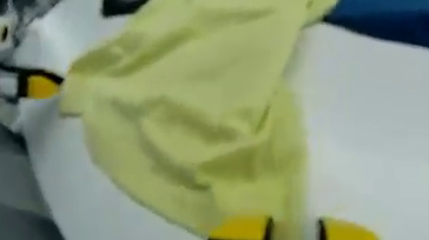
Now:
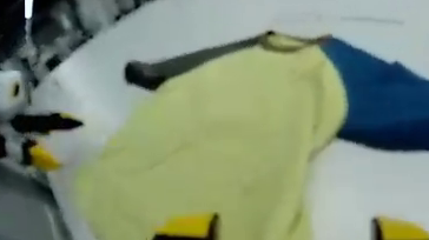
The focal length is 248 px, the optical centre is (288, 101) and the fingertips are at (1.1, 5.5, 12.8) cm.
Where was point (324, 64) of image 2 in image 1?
out of view
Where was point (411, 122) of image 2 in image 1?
[405, 15]
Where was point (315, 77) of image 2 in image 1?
out of view
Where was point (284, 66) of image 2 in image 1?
out of view
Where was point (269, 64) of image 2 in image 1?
out of view
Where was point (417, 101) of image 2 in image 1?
[413, 2]
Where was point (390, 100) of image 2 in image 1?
out of view
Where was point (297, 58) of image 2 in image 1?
out of view
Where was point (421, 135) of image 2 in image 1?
[414, 29]
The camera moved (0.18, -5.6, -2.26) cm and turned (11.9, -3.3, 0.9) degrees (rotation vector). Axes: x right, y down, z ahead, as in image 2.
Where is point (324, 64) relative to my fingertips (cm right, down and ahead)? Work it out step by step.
Match in image 1: out of view, so can't triangulate
Depth ~ 32.3 cm
Right of the camera ~ 4.7 cm
Down from the camera ~ -5.0 cm
From the fingertips = (right, down, depth) - fingertips = (4.7, -5.0, 32.3) - (1.1, 5.5, 12.8) = (3.6, -10.5, 19.5) cm
If I closed now, would that point be between the fingertips? no
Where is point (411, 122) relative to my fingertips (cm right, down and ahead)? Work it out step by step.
Match in image 1: (405, 15)
Lens distortion: too large to triangulate
Depth ~ 21.5 cm
Right of the camera ~ 11.7 cm
Down from the camera ~ 2.0 cm
From the fingertips = (right, down, depth) - fingertips = (11.7, 2.0, 21.5) - (1.1, 5.5, 12.8) = (10.6, -3.5, 8.7) cm
If I closed now, would that point be between the fingertips? no
